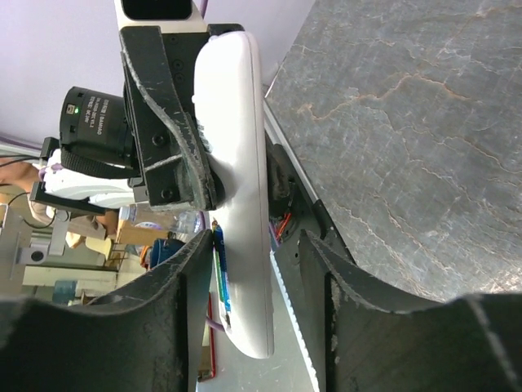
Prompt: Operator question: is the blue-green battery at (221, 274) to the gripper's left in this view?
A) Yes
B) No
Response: A

